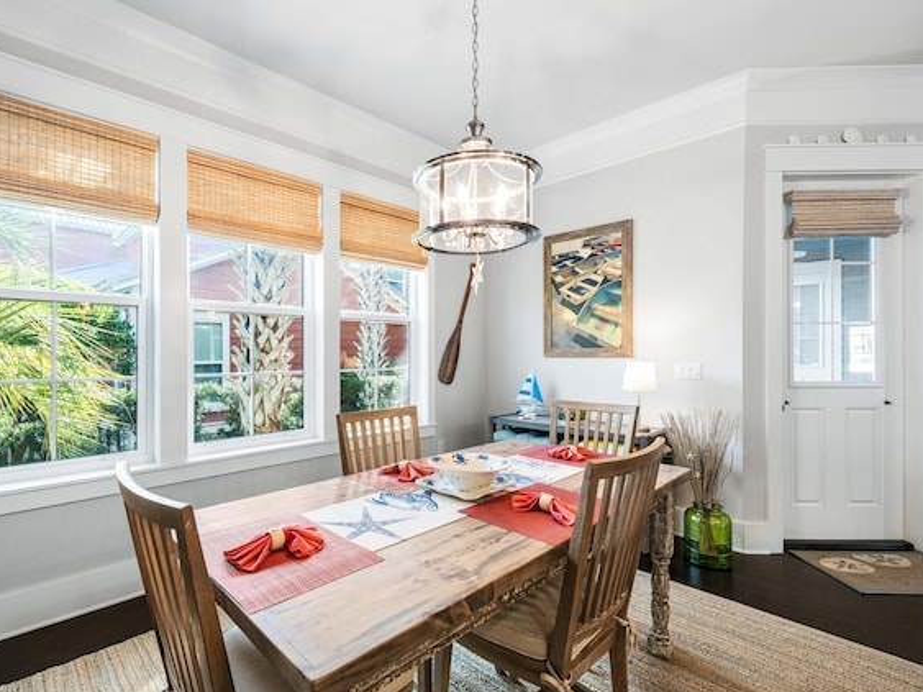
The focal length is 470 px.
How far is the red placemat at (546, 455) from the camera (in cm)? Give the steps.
Opposite edges: (521, 449), (585, 462)
True size ≈ 32.1 cm
Size in the image = √((585 − 521)² + (462 − 449)²) = 65 px
Depth = focal length × true size / size in the image = 470 × 32.1 / 65 = 232.1 cm
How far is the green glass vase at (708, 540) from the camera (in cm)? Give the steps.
Opposite edges: (715, 504), (715, 570)
True size ≈ 37.6 cm
Size in the image = 570 − 504 = 66 px
Depth = focal length × true size / size in the image = 470 × 37.6 / 66 = 267.8 cm
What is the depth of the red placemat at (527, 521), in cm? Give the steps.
Opposite edges: (463, 510), (569, 537)
True size ≈ 34.0 cm
Size in the image = √((569 − 463)² + (537 − 510)²) = 109 px
Depth = focal length × true size / size in the image = 470 × 34.0 / 109 = 146.6 cm
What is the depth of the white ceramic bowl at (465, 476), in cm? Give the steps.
Opposite edges: (435, 461), (501, 469)
True size ≈ 22.9 cm
Size in the image = √((501 − 435)² + (469 − 461)²) = 66 px
Depth = focal length × true size / size in the image = 470 × 22.9 / 66 = 163.1 cm
